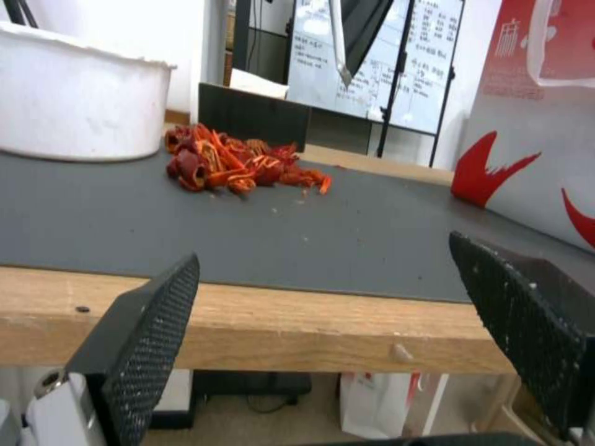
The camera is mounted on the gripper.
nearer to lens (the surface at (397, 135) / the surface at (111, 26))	The surface at (111, 26).
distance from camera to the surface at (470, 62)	2714 mm.
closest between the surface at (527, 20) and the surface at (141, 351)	The surface at (141, 351).
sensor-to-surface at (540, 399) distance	78 mm.
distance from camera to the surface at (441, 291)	228 mm.
